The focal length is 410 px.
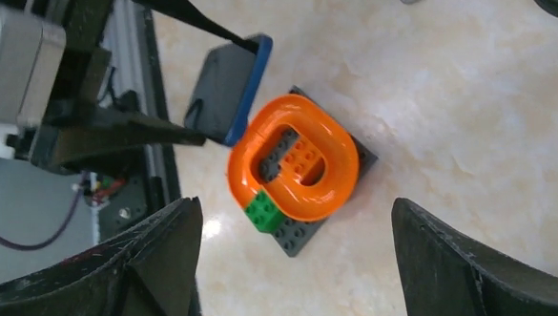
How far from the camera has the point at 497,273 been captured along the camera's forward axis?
7.8 cm

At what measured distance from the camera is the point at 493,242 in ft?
1.005

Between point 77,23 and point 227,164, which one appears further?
point 227,164

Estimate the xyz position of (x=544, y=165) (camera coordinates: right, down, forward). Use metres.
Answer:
(0.200, 0.006, 0.298)

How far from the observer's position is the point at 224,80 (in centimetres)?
30.9

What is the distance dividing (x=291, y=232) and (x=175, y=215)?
285 mm

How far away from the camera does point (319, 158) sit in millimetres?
378

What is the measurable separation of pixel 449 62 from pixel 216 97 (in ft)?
0.684

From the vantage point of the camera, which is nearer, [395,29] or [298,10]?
[395,29]

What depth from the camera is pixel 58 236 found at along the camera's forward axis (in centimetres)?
63.9

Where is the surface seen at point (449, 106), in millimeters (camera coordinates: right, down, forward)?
(149, -45, 349)

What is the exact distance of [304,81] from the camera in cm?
44.7

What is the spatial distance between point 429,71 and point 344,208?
5.85 inches

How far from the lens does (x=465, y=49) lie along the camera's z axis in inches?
13.85

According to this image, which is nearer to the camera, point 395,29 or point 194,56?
point 395,29

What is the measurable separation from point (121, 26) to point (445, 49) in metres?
0.532

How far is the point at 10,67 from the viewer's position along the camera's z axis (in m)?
0.152

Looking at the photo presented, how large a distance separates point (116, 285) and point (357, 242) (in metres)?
0.307

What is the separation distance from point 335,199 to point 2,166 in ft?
2.362

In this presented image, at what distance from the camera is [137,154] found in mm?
564

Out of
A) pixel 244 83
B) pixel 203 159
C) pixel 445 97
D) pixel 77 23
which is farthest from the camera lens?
pixel 203 159

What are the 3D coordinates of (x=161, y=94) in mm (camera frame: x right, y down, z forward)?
(-164, -90, 589)

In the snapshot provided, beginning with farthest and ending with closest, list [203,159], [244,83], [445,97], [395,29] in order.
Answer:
[203,159] → [395,29] → [445,97] → [244,83]
